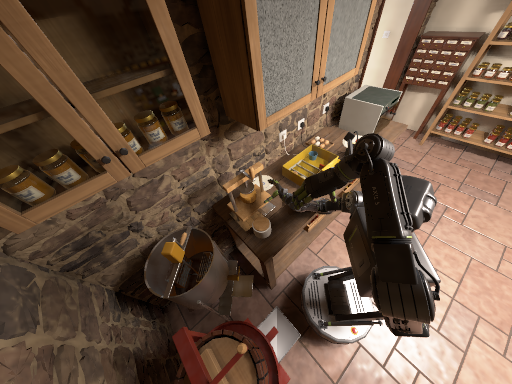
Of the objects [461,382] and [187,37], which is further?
[461,382]

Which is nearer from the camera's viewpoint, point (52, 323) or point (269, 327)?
point (52, 323)

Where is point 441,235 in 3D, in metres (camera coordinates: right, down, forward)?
(1.891, 0.443, 1.850)

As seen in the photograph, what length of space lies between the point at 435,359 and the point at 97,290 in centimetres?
231.6

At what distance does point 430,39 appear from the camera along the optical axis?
7.125ft

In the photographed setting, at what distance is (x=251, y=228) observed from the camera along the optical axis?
121.9cm

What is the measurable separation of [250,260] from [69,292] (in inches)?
47.64

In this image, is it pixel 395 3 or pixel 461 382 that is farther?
pixel 395 3

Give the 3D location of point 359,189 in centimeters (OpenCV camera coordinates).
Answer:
(120.2, -2.9, 210.8)

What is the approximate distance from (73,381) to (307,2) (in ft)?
5.558

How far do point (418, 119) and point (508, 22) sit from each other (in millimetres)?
1169

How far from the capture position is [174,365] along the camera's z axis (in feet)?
4.165

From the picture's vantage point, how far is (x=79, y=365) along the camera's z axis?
730mm

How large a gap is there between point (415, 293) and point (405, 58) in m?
3.323

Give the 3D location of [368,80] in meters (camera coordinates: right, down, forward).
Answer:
(1.916, -1.899, 3.091)

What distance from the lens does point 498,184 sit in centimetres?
215.0

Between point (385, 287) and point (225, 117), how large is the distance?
1.054 meters

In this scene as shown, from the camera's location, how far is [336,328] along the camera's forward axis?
128.3 centimetres

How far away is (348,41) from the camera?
1.000 m

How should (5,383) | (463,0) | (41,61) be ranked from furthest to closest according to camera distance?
(463,0)
(5,383)
(41,61)

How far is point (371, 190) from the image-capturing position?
38.2 cm

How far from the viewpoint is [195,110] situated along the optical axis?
0.701m

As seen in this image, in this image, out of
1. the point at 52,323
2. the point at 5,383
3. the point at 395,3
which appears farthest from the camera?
the point at 395,3
